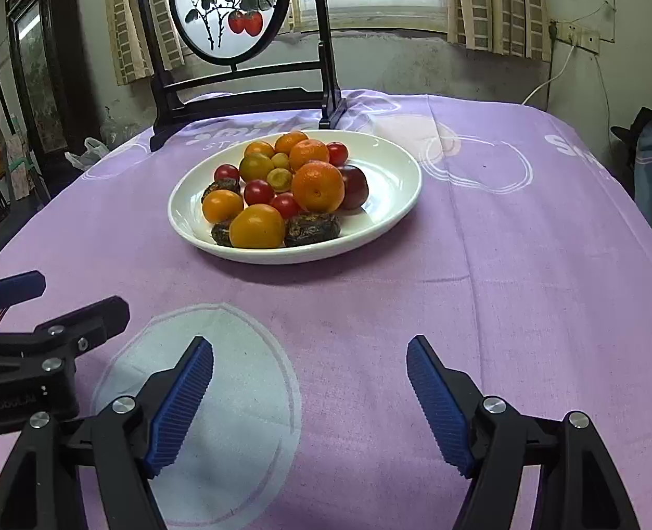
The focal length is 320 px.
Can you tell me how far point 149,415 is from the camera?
0.068 m

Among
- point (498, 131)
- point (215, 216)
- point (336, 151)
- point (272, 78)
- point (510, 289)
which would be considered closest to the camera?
point (510, 289)

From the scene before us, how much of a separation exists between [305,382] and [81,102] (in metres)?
1.748

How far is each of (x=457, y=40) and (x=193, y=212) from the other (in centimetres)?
91.6

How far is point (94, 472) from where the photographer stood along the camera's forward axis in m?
0.132

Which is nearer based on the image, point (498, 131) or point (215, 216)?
point (215, 216)

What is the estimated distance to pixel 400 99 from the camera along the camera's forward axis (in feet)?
1.728

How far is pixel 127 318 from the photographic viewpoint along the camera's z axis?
135mm

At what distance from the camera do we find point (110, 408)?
6.6 centimetres

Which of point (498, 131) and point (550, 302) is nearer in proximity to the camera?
point (550, 302)

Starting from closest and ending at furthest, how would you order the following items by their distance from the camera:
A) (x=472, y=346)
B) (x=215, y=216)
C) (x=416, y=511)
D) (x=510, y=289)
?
(x=416, y=511)
(x=472, y=346)
(x=510, y=289)
(x=215, y=216)

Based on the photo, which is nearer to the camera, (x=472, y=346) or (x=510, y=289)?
(x=472, y=346)

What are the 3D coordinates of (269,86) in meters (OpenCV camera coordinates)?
(-0.208, -0.677, 1.072)

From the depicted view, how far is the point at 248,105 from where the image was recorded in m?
0.518

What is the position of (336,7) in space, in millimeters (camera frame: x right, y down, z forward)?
(48, -885, 844)

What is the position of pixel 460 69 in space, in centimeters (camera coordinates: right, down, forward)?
(46.6, -65.7, 87.4)

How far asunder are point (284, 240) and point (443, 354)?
13.9 centimetres

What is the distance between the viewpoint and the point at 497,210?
281 millimetres

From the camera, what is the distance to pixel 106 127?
126.7cm

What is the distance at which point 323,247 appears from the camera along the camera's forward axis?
218mm

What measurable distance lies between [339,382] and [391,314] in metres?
0.063

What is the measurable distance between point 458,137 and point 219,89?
1.074 m

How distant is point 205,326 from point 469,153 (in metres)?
0.362
